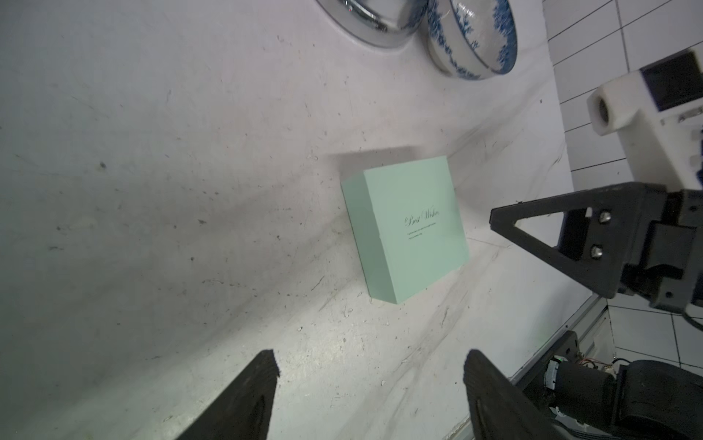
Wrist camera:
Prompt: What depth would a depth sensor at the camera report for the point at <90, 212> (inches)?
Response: 4.8 inches

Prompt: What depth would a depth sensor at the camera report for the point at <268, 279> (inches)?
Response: 6.4 inches

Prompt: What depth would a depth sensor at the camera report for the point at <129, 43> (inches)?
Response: 5.4 inches

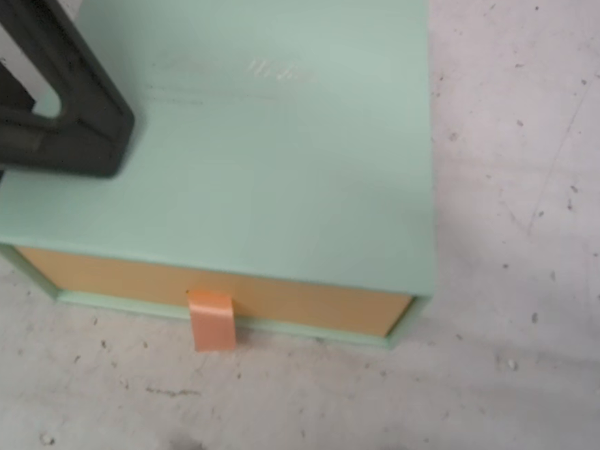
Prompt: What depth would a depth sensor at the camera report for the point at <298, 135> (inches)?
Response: 4.3 inches

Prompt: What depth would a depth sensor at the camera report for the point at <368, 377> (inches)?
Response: 4.5 inches

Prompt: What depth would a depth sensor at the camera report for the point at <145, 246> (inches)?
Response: 3.7 inches

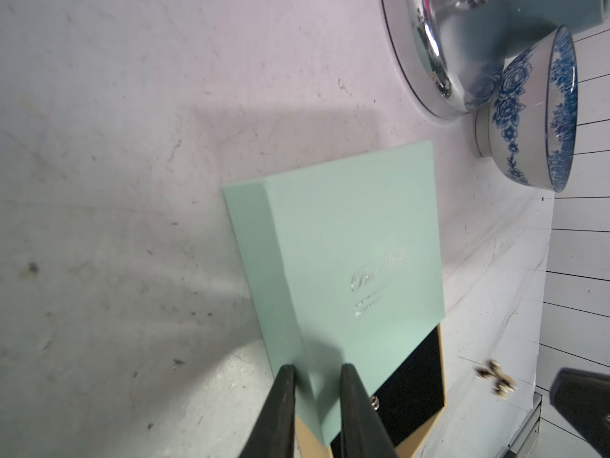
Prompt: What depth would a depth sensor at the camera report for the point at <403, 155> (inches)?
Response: 4.3 inches

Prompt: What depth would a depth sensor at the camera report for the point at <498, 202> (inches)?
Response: 11.5 inches

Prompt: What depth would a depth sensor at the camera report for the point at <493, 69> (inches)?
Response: 8.2 inches

